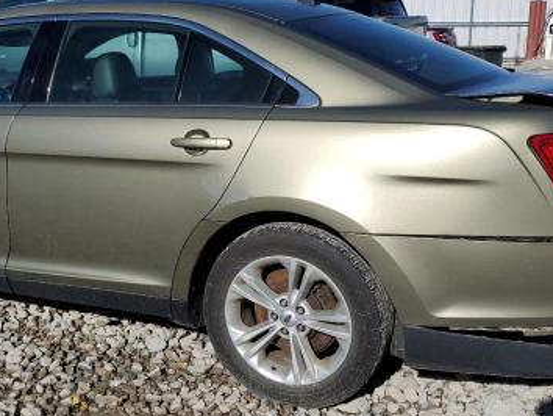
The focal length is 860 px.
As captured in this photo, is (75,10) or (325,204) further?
(75,10)

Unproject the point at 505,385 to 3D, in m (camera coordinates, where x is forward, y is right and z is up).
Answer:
(3.82, 0.99, -0.77)

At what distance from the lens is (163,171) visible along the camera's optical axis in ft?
11.8

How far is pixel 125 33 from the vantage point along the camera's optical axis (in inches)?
154

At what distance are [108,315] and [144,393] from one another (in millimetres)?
914

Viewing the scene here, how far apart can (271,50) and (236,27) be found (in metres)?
0.22

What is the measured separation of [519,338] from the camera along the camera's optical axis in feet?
10.7

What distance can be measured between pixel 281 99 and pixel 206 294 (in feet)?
2.89

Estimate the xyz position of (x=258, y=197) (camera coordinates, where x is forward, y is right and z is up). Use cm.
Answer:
(340, -7, 4)

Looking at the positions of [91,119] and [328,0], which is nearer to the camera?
[91,119]

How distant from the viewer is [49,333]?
13.9 feet

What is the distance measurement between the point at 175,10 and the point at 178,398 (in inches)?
67.1

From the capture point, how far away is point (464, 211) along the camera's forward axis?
10.3ft

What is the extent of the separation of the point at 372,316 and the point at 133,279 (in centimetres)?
109

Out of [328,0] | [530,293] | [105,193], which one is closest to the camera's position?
[530,293]

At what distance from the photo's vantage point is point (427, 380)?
3.85 metres

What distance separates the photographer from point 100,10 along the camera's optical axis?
13.0 ft

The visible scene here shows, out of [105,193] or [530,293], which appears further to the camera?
[105,193]

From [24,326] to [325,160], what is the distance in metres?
1.97

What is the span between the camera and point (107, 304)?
12.7 ft

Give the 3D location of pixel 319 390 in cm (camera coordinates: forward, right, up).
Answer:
(348, 17, -73)

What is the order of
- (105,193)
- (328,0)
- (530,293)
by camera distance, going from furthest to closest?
1. (328,0)
2. (105,193)
3. (530,293)

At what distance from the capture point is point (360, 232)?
10.7 ft
